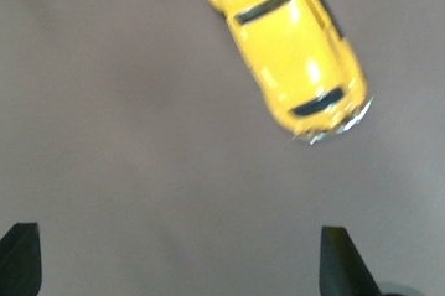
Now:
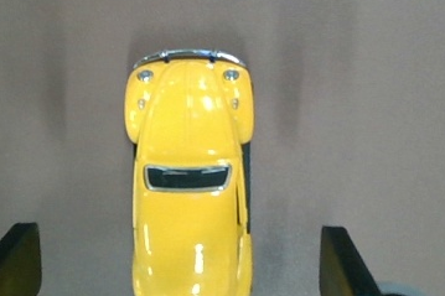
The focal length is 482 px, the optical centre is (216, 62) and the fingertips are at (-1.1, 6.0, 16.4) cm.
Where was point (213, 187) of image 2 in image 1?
[287, 1]
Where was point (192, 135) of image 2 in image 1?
out of view
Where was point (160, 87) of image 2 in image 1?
out of view
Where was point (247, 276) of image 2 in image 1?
[354, 67]
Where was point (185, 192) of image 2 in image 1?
[269, 14]
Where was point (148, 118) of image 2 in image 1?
out of view
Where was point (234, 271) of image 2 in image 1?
[337, 58]
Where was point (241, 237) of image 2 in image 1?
[329, 32]
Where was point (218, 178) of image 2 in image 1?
out of view
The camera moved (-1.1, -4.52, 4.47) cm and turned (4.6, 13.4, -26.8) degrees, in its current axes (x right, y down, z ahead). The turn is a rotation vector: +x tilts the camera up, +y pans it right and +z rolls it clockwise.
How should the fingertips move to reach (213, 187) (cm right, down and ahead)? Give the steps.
Same point in image 1: (287, 1)
Lens distortion: small
Corrected for the turn = (287, 1) rotated by (-4.6, -13.4, 26.8) degrees = (188, 51)
Shift in y = 51 - 187 = -136 px
Pixels from centre = 51 - 62 = -11 px
Depth = (focal length · move down - pixels from centre · move ahead) / shift = (482 · (-4.52) - (-11) · 4.47) / (-136) = (-2178.64 - (-49.17)) / (-136) = -2129.47 / (-136) = 15.7 cm
Right of the camera = (x - centre x) · depth / focal length = (213 - 216) · 15.7 / 482 = -0.1 cm
Down from the camera = (y - centre y) · depth / focal length = (187 - 62) · 15.7 / 482 = 4.1 cm
Offset = (right, down, depth) - fingertips = (-0.1, 4.1, 15.7) - (-1.1, 6.0, 16.4) = (1.0, -1.9, -0.7) cm
Between the fingers? no
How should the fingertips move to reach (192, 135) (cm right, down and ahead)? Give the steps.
Same point in image 1: out of view, so can't triangulate
Depth ≈ 16.3 cm
Right of the camera = (x - centre x) · depth / focal length = (192 - 216) · 16.3 / 482 = -0.8 cm
Down from the camera = (y - centre y) · depth / focal length = (135 - 62) · 16.3 / 482 = 2.5 cm
Offset = (right, down, depth) - fingertips = (-0.8, 2.5, 16.3) - (-1.1, 6.0, 16.4) = (0.3, -3.5, -0.1) cm
Between the fingers? no
